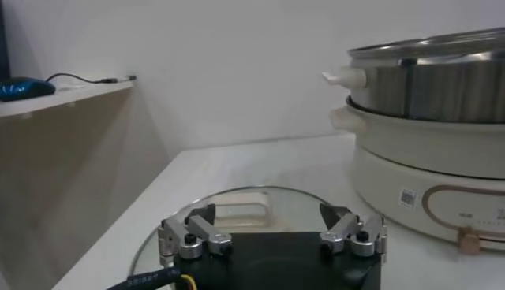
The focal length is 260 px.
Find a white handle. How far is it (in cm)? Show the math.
Location: (346, 120)
Endpoints: (345, 130), (350, 111)
Size in pixels = √((350 − 345)² + (130 − 111)²) = 20 px
Actual size ≈ 2.7 cm
Distance = focal length × actual size ÷ size in pixels = 260 × 2.7 ÷ 20 = 35.1 cm
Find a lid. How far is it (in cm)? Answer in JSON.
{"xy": [481, 40], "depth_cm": 21.2}
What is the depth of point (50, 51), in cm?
68.4
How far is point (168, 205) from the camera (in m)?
0.46
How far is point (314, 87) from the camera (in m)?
0.66
